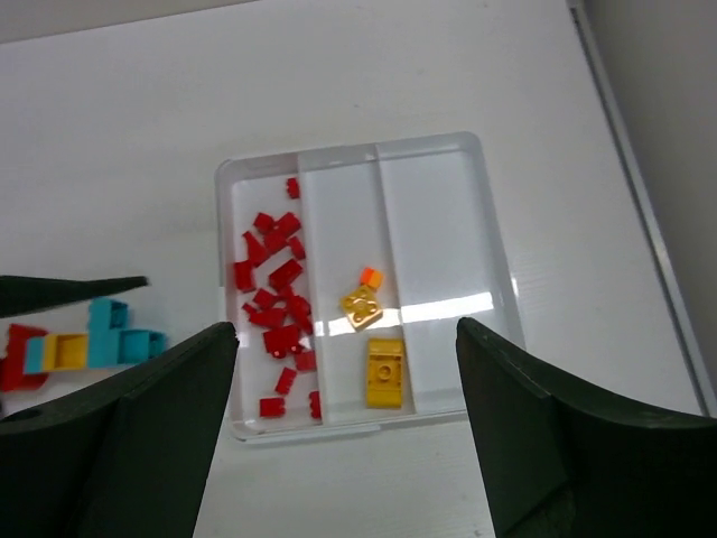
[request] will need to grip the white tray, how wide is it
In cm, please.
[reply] 26.8 centimeters
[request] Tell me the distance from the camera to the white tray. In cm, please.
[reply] 45.7 centimeters
